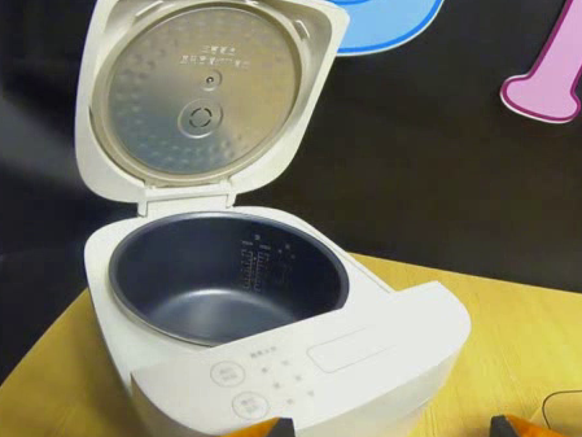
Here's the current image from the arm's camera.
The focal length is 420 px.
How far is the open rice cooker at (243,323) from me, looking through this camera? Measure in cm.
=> It's about 43.8 centimeters away.
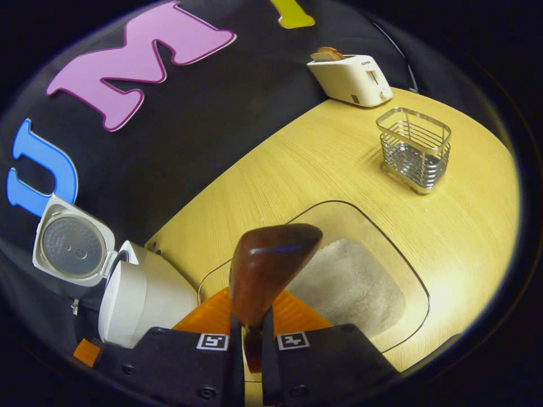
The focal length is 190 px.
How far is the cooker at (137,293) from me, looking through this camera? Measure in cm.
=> It's about 16.3 centimeters away.
